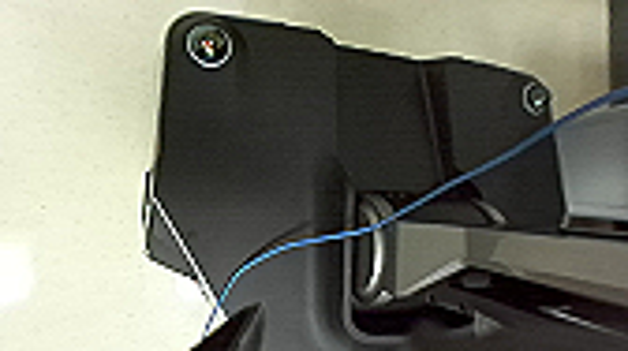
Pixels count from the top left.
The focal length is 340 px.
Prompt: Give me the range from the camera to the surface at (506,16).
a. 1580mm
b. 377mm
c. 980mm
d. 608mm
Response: c.

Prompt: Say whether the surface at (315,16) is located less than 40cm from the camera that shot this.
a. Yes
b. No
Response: b.

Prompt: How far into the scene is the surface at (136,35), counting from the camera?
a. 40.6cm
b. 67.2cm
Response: b.

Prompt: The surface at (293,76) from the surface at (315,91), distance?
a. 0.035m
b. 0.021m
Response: a.

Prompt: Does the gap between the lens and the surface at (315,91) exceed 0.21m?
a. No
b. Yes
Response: b.

